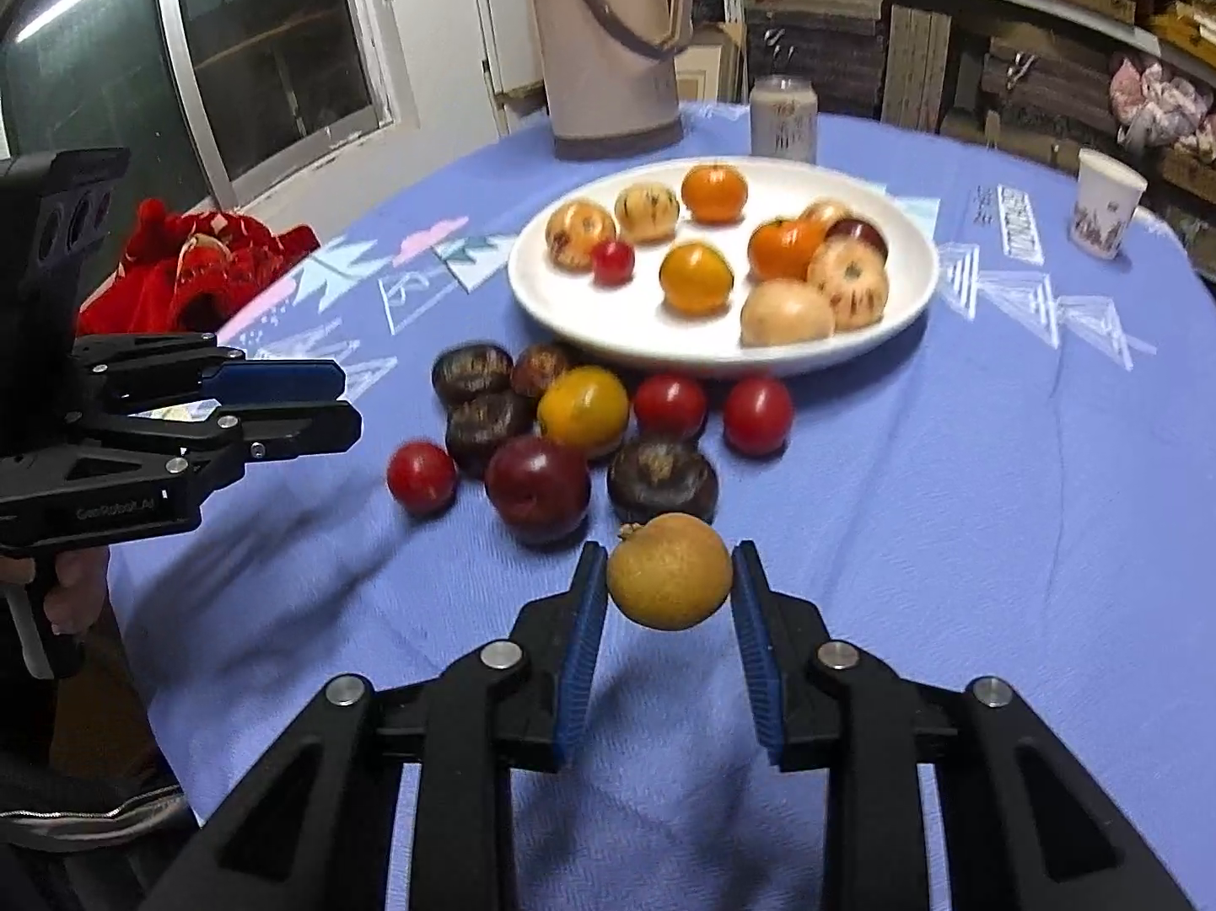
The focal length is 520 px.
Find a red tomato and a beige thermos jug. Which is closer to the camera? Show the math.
Red tomato: at (756, 425), depth ≈ 20.4 cm
Beige thermos jug: at (611, 29), depth ≈ 39.7 cm
Comparison: 20.4 < 39.7
Closer: red tomato
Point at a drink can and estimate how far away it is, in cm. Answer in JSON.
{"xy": [784, 109], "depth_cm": 39.7}
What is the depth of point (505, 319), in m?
0.309
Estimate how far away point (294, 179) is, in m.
0.972
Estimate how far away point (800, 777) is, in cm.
12.9
